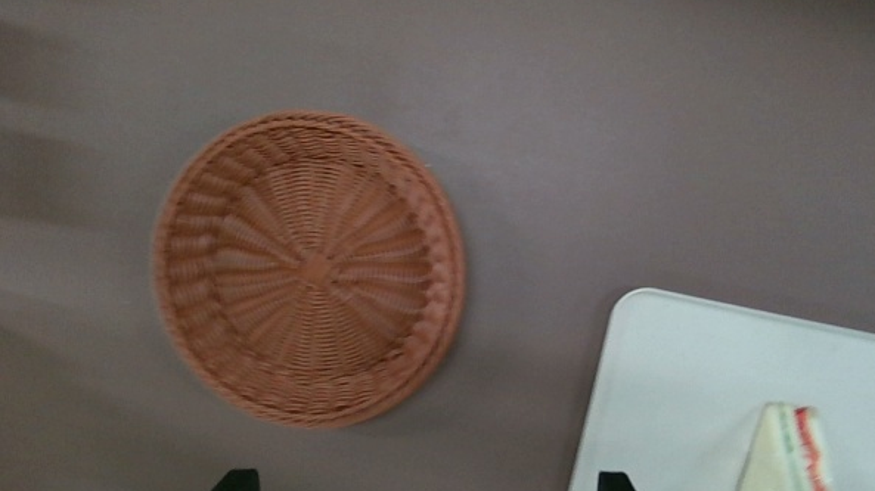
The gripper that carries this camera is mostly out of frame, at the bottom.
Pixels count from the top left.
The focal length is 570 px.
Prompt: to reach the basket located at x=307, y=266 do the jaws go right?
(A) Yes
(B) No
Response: B

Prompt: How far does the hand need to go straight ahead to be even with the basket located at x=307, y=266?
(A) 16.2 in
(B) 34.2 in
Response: A

